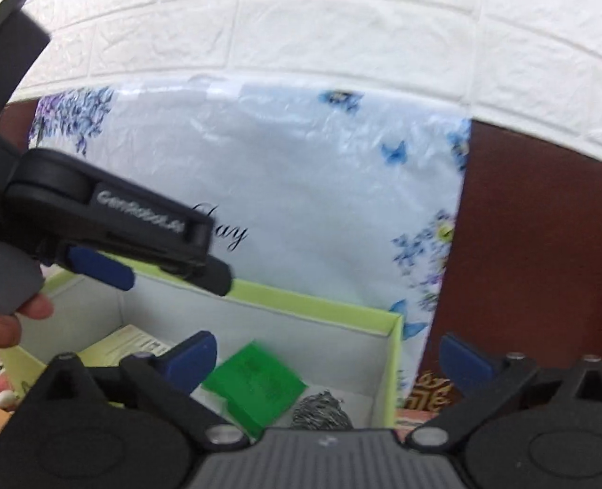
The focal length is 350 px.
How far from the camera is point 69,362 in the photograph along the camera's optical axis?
0.246ft

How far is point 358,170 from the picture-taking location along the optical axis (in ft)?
0.79

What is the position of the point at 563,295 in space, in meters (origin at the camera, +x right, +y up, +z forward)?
(0.203, -0.040, 0.214)

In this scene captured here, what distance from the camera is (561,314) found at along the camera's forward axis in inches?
8.57

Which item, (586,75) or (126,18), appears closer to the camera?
(586,75)

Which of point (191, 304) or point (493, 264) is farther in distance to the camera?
point (191, 304)

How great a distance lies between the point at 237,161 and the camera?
0.866 ft

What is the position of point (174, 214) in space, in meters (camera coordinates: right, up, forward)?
(-0.047, 0.011, 0.123)

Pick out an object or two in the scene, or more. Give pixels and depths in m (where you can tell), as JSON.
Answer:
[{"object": "small green carton", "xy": [259, 383], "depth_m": 0.259}, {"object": "lime-green open box", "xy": [326, 304], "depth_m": 0.263}, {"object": "pale leaflet", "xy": [131, 344]}, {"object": "brown board", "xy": [552, 249], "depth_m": 0.210}, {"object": "steel-wool scourer", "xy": [320, 410]}]

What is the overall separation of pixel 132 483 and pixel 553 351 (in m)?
0.30

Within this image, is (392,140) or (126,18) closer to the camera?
(392,140)

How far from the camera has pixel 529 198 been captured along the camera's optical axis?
20.8cm

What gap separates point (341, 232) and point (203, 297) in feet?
0.43

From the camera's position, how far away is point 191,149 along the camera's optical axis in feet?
0.90

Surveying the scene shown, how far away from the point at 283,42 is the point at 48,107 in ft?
1.00

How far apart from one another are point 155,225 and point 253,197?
0.15m

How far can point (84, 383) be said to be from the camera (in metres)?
0.07

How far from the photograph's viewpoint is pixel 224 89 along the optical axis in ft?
0.83
